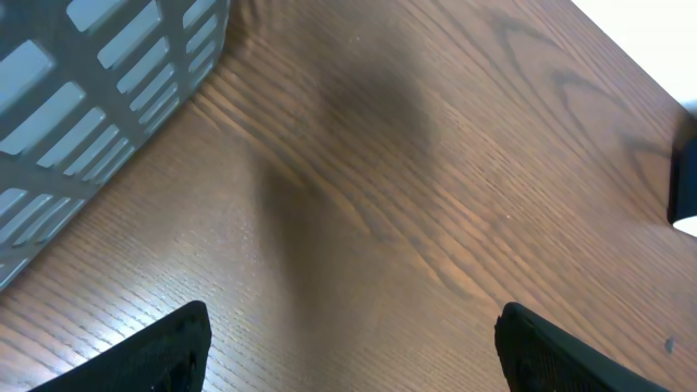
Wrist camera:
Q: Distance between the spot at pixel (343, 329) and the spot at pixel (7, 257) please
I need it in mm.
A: Around 195 millimetres
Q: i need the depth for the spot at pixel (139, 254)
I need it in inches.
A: Around 9 inches
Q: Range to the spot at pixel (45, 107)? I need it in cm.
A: Around 10 centimetres
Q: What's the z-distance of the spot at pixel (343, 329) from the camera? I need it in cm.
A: Around 26 centimetres
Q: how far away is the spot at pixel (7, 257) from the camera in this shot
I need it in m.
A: Around 0.15 metres
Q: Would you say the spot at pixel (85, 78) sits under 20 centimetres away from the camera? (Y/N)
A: Y
